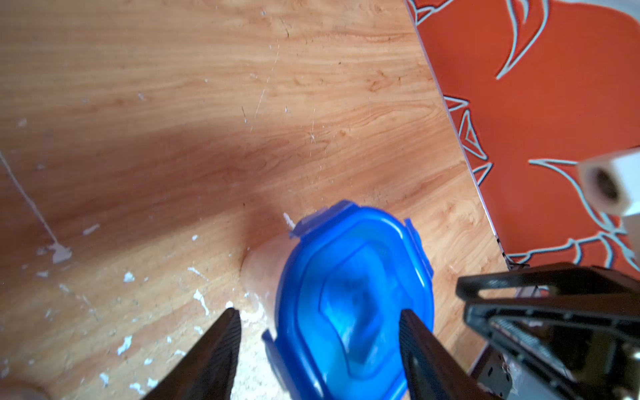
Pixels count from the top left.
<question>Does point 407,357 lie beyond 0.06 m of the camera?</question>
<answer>Yes</answer>
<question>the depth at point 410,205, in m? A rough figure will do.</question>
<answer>0.34 m or so.</answer>
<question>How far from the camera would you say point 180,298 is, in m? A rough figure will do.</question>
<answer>It's roughly 0.18 m from the lens.</answer>
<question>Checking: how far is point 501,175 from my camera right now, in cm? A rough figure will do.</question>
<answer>48 cm or so.</answer>
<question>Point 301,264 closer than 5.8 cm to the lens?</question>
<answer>No</answer>
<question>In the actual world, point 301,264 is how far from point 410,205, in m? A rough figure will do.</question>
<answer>About 0.29 m apart.</answer>
